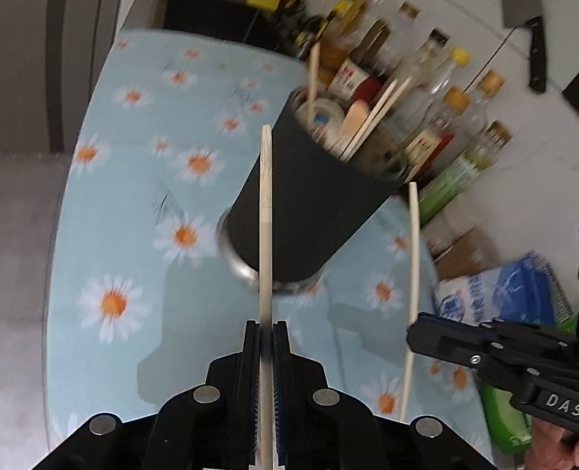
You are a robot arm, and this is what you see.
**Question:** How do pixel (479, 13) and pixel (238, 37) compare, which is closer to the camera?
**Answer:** pixel (479, 13)

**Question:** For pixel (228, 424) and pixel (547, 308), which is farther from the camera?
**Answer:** pixel (547, 308)

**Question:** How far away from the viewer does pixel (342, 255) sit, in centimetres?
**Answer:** 39.0 cm

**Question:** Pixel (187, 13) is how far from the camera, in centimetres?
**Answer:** 69.8 cm

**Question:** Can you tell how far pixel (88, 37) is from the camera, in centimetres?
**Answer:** 86.2 cm

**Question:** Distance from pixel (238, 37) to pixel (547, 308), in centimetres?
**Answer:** 92.2 cm

